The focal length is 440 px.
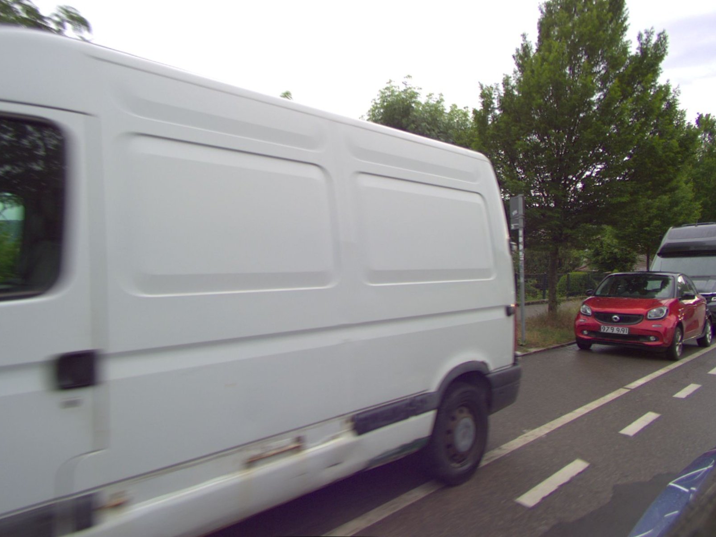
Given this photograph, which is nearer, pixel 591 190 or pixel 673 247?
pixel 591 190

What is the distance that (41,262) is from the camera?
4.87ft

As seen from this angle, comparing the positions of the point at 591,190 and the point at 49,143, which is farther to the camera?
the point at 591,190

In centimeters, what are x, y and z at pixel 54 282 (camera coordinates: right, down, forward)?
(-108, 5, 151)

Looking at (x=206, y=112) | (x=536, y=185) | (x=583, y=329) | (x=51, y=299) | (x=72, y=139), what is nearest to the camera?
(x=51, y=299)

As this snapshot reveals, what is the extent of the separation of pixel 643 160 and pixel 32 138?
10.8 m

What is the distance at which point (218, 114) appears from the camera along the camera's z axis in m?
2.06

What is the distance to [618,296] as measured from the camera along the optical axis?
887 cm

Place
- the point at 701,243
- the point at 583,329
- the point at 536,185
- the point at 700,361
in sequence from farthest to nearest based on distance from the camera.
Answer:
1. the point at 701,243
2. the point at 536,185
3. the point at 583,329
4. the point at 700,361

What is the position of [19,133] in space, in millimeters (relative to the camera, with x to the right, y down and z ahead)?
(-1331, -509, 1644)

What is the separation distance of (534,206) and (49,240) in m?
9.82

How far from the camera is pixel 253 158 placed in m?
2.18

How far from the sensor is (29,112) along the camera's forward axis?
1.51 m

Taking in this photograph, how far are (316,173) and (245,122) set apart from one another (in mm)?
472

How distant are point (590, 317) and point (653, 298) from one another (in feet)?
3.47

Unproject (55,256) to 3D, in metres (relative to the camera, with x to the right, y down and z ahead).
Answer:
(-1.06, -0.04, 1.48)

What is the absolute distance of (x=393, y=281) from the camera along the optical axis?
2739mm

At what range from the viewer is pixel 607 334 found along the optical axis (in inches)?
340

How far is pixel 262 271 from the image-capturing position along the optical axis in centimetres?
209

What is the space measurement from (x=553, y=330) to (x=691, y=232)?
19.7ft

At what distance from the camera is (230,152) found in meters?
2.11

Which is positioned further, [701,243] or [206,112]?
[701,243]

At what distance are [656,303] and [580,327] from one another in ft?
4.27
